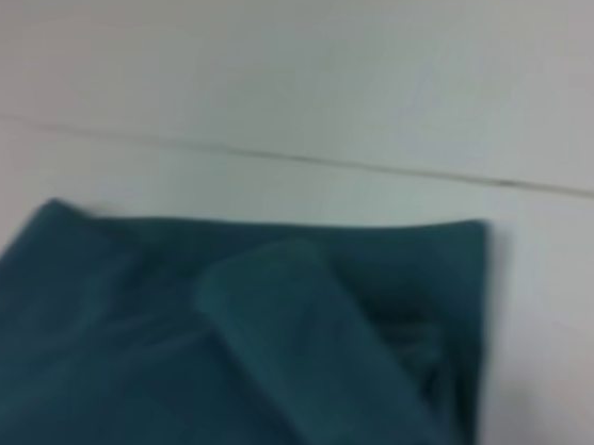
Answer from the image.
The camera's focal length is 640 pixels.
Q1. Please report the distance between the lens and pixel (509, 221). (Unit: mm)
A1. 300 millimetres, roughly.

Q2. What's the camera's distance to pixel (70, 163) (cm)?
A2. Around 39.1 centimetres.

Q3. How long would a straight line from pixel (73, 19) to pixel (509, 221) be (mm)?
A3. Close to 356 millimetres.

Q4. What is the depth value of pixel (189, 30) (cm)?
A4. It's 44.7 centimetres away.

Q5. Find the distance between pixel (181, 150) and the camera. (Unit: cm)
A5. About 37.7 centimetres.

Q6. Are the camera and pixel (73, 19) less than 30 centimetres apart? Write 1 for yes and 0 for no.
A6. 0

